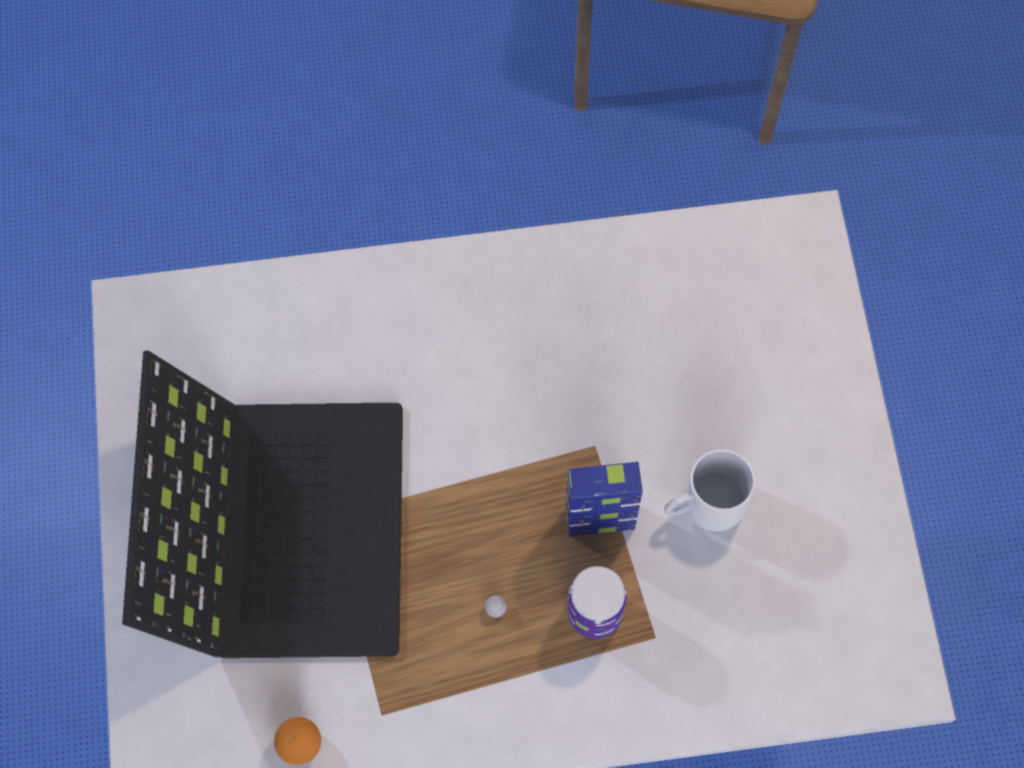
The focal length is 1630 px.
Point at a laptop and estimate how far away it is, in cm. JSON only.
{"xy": [264, 523], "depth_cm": 220.5}
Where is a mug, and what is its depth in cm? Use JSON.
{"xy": [716, 491], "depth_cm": 222.1}
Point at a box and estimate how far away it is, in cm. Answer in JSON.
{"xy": [603, 498], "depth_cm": 205.3}
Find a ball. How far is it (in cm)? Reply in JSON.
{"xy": [495, 606], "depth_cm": 214.3}
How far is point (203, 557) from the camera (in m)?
2.13
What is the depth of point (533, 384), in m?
2.29
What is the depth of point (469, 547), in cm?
220.2
